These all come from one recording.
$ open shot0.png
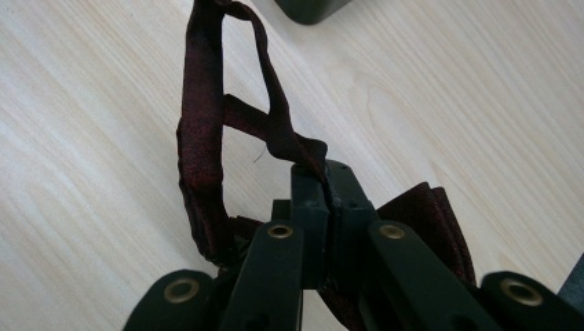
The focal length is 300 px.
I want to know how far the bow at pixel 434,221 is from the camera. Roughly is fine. 3 inches
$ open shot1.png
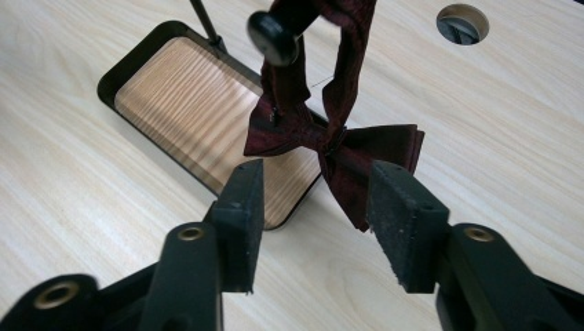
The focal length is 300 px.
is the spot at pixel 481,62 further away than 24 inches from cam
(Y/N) N
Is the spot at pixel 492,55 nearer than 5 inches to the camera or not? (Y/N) N
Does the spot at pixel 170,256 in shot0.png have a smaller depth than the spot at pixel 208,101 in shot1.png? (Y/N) Y
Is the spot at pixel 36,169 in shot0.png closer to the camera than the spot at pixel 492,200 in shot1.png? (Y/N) Y
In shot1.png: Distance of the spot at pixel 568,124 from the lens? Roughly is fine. 10 inches
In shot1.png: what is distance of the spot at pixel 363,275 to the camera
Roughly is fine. 9 inches
